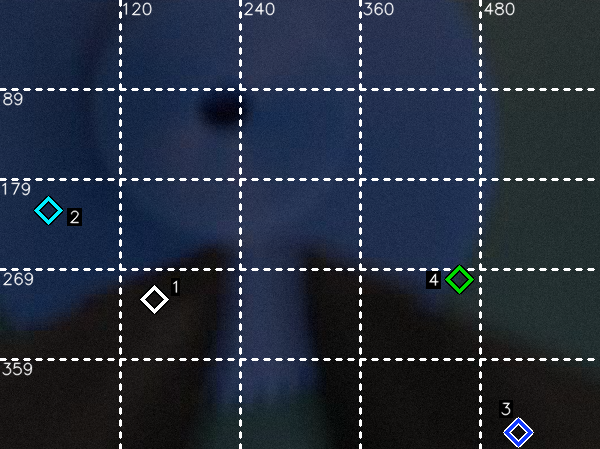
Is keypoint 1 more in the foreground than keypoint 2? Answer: Yes.
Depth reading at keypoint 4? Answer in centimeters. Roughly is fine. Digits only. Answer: 32
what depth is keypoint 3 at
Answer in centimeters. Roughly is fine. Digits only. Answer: 10
